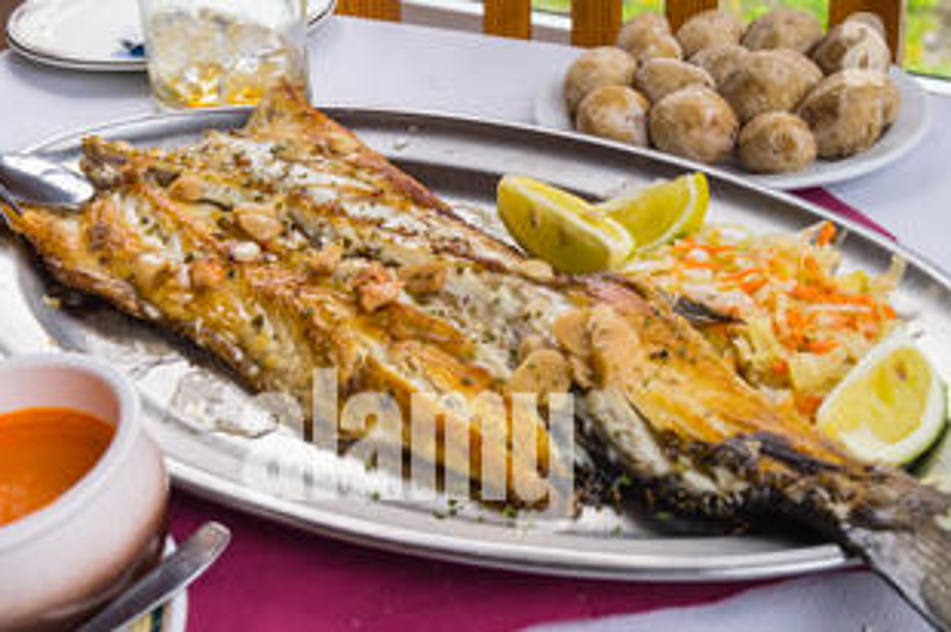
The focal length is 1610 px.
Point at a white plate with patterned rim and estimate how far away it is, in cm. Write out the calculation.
Pixel: (805, 176)
Edge pixels: (535, 121), (918, 142)
Size in the image = √((918 - 535)² + (142 - 121)²) = 384 px
Physical size ≈ 20.4 cm
Depth = focal length · physical size / size in the image = 1610 · 20.4 / 384 = 85.5 cm
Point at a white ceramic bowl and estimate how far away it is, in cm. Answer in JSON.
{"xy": [26, 550], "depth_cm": 49.7}
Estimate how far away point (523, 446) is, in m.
0.62
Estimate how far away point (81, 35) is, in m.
1.03
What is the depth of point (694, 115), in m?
0.81
